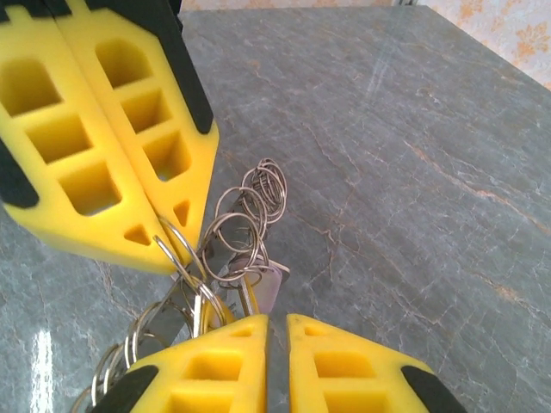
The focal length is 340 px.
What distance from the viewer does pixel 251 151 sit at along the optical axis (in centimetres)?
33.8

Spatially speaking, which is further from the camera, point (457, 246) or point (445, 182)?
point (445, 182)

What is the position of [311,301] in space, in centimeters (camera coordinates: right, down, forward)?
(2.4, 7.2, 24.6)

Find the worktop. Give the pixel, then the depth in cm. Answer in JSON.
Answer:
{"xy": [387, 129], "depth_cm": 39.2}

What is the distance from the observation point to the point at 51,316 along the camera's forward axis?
0.707 ft

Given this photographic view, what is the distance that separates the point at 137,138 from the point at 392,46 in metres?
0.56

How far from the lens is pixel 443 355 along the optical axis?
0.23 metres

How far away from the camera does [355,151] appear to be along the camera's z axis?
35.9 cm

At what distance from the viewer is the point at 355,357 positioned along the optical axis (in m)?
0.07

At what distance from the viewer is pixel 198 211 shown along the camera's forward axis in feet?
0.29

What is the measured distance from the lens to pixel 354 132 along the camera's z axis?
37.9 cm

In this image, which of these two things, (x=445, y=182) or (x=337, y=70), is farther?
(x=337, y=70)

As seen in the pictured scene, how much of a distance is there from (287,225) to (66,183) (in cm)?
22.1

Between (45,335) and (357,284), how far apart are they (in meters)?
0.21

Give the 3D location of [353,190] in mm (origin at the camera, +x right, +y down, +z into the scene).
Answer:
(71, -13, 322)

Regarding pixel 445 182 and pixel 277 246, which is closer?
pixel 277 246

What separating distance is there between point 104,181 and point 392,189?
0.955ft

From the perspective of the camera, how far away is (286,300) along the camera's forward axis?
9.60 inches

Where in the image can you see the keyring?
[263,182]
